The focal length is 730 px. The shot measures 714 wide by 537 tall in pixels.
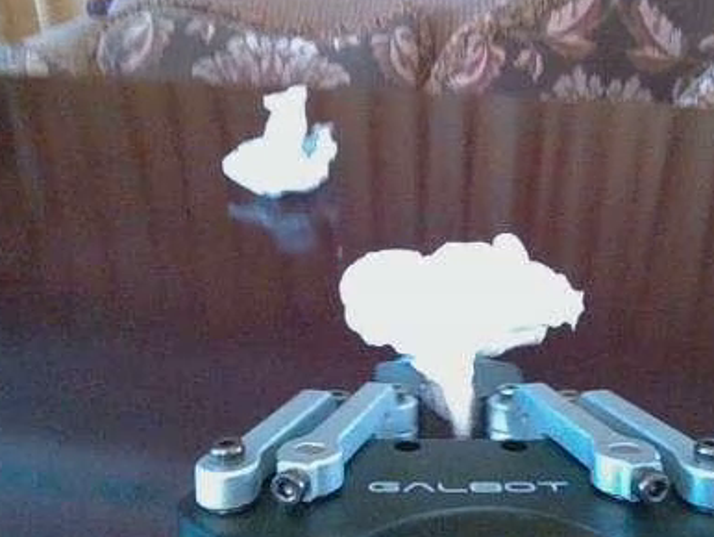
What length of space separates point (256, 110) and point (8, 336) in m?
0.25

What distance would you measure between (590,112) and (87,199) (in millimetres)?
309

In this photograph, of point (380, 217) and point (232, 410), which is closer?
point (232, 410)

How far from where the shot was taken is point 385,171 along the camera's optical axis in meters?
0.40

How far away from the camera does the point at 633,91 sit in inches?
50.01

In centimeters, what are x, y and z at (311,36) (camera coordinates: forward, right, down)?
(151.0, -9.5, -49.2)

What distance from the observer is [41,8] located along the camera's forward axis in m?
2.36

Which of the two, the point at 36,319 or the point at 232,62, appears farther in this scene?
the point at 232,62

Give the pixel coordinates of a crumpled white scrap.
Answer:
[455, 299]

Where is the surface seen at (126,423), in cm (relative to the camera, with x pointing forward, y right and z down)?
(24.5, -7.4, 5.0)

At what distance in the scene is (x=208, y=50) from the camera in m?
1.48

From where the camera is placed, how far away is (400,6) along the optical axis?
1.54 m

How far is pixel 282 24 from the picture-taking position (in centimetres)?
156.0

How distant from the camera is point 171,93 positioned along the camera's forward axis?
1.709 ft

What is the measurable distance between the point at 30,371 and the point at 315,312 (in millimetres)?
104

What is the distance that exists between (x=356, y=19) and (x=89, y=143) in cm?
120.8

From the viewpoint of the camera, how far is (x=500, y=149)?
16.44 inches

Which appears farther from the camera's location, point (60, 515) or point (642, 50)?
point (642, 50)
